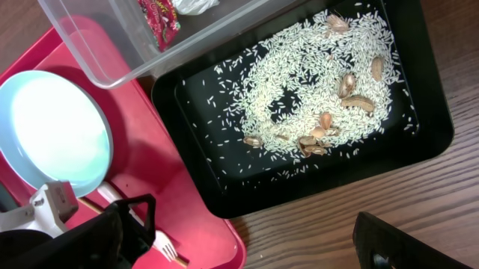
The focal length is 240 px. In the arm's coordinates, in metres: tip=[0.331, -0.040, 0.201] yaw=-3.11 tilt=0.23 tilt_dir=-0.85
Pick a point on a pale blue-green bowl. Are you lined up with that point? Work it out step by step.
Pale blue-green bowl: pixel (55, 134)
Going straight down, the gripper lands at: (263, 120)
Gap right in the picture ≈ -0.299 m
Gap up in the picture ≈ -0.033 m
Picture right, in the arm's axes = (cos(yaw), sin(yaw)) = (cos(-3.11), sin(-3.11)) = (-1.000, -0.032)
Picture up, in the arm's axes = (-sin(yaw), cos(yaw)) = (0.032, -1.000)
Move = gap right × picture right + gap up × picture up = -0.299 × (-1.000, -0.032) + (-0.033) × (0.032, -1.000) = (0.298, 0.043) m
New position = tip + move = (0.331, -0.040) + (0.298, 0.043) = (0.629, 0.003) m
Length of the move = √(0.298² + 0.043²) = 0.301 m
Lined up (within 0.02 m)? 0.301 ≥ 0.02, so no
